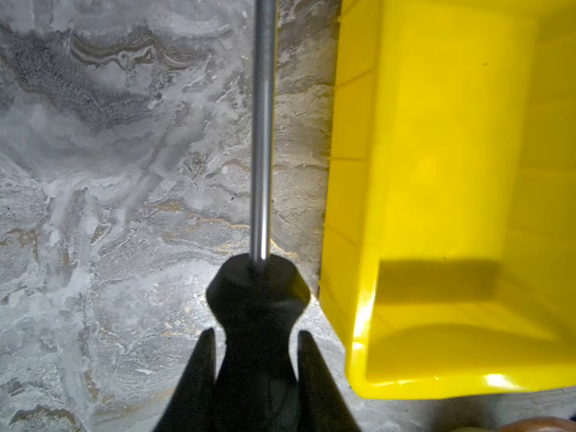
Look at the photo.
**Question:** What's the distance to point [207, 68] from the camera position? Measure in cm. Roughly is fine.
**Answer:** around 17 cm

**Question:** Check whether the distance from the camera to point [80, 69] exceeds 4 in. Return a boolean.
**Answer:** true

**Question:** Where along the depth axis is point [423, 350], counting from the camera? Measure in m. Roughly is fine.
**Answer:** around 0.18 m

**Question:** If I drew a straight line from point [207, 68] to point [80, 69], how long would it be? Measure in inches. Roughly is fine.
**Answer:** around 3 in

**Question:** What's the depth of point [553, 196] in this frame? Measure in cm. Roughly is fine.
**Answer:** around 21 cm

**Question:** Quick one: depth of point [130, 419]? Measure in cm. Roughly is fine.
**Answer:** around 21 cm

